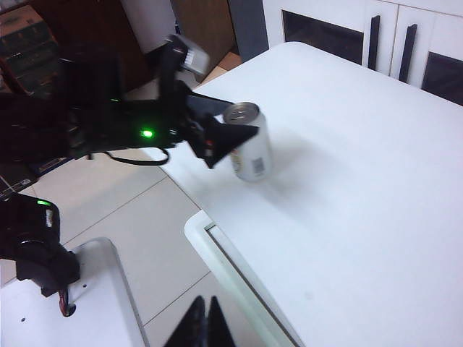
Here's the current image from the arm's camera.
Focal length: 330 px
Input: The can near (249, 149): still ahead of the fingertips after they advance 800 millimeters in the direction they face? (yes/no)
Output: No
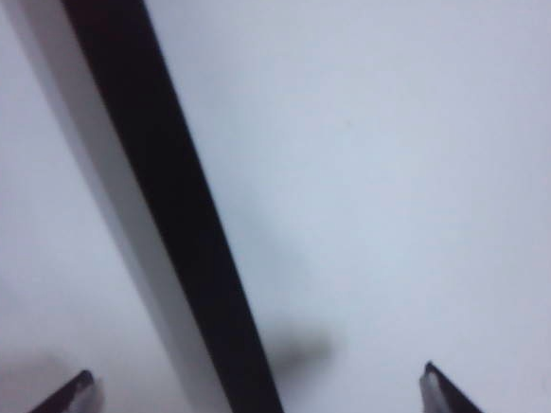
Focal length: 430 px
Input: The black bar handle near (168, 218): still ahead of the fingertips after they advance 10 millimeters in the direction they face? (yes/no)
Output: Yes
